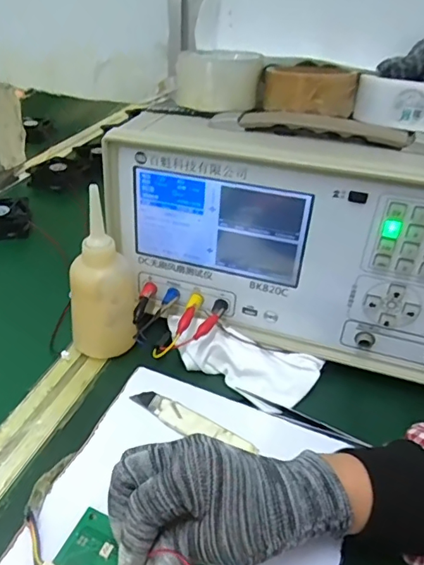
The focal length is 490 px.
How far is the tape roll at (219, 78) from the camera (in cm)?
47.9
